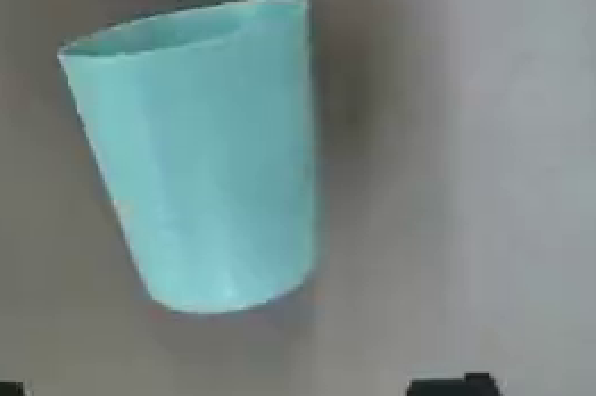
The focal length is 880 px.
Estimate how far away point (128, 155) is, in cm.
24.7
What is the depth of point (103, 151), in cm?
25.3
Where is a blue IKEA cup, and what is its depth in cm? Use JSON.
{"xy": [192, 99], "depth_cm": 23.4}
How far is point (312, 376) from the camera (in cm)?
31.0
